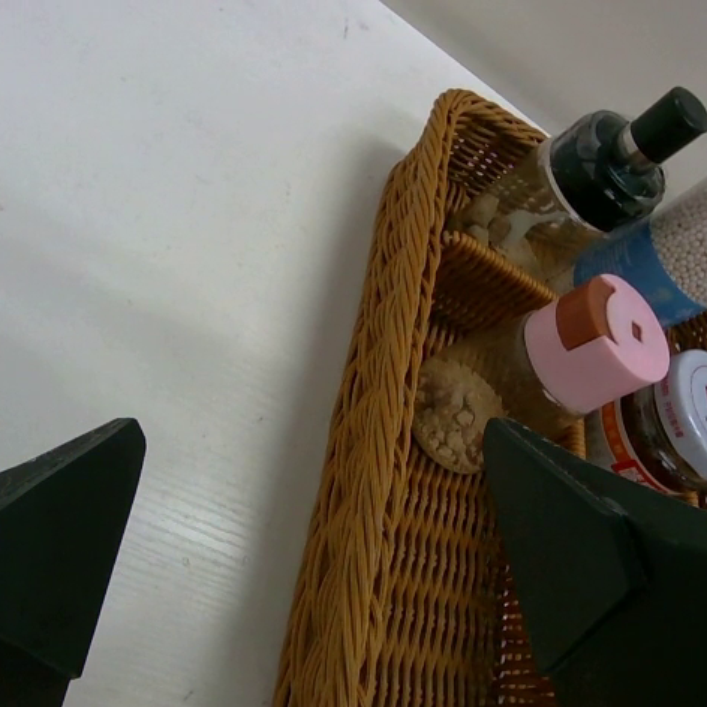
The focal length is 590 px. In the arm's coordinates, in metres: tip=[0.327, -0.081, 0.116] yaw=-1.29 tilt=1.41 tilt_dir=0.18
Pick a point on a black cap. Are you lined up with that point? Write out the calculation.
Black cap: at (677, 119)
Going straight down, the gripper lands at: (183, 519)
Error right in the picture ≈ 0.152 m
Error up in the picture ≈ 0.158 m
Picture right, in the arm's axes = (cos(yaw), sin(yaw)) = (cos(-1.29), sin(-1.29)) = (0.277, -0.961)
Picture up, in the arm's axes = (-sin(yaw), cos(yaw)) = (0.961, 0.277)
Move = error right × picture right + error up × picture up = 0.152 × (0.277, -0.961) + 0.158 × (0.961, 0.277) = (0.194, -0.102) m
Goal = tip + move = (0.327, -0.081) + (0.194, -0.102) = (0.521, -0.183) m
Length of the move = √(0.194² + (-0.102)²) = 0.219 m
Lined up (within 0.02 m)? 0.219 ≥ 0.02, so no
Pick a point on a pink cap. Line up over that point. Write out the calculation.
Pink cap: at (598, 348)
Going straight down, the gripper lands at: (183, 519)
Error right in the picture ≈ 0.111 m
Error up in the picture ≈ 0.049 m
Picture right, in the arm's axes = (cos(yaw), sin(yaw)) = (cos(-1.29), sin(-1.29)) = (0.277, -0.961)
Picture up, in the arm's axes = (-sin(yaw), cos(yaw)) = (0.961, 0.277)
Move = error right × picture right + error up × picture up = 0.111 × (0.277, -0.961) + 0.049 × (0.961, 0.277) = (0.078, -0.093) m
Goal = tip + move = (0.327, -0.081) + (0.078, -0.093) = (0.405, -0.174) m
Length of the move = √(0.078² + (-0.093)²) = 0.121 m
Lined up already (within 0.02 m)? 0.121 ≥ 0.02, so no
